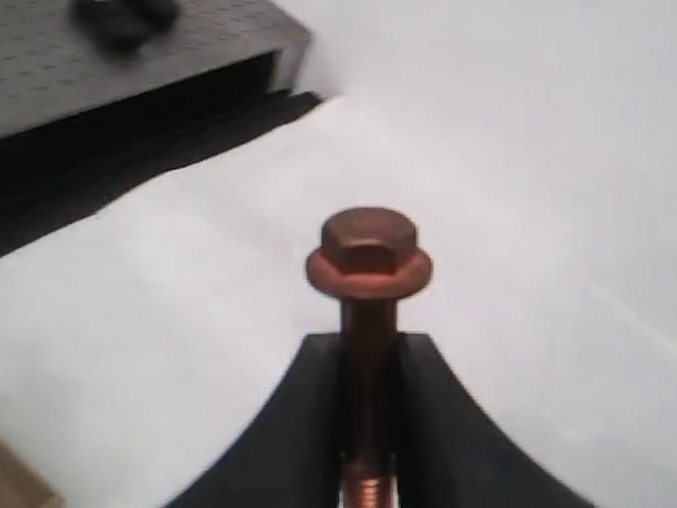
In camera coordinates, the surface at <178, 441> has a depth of forty-eight centimetres.
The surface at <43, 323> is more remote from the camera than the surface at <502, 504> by forty-four centimetres.
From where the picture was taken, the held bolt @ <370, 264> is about ten centimetres away.
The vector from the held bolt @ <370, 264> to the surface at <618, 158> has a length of sixty-two centimetres.
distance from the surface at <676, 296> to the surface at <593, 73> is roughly twenty-five centimetres
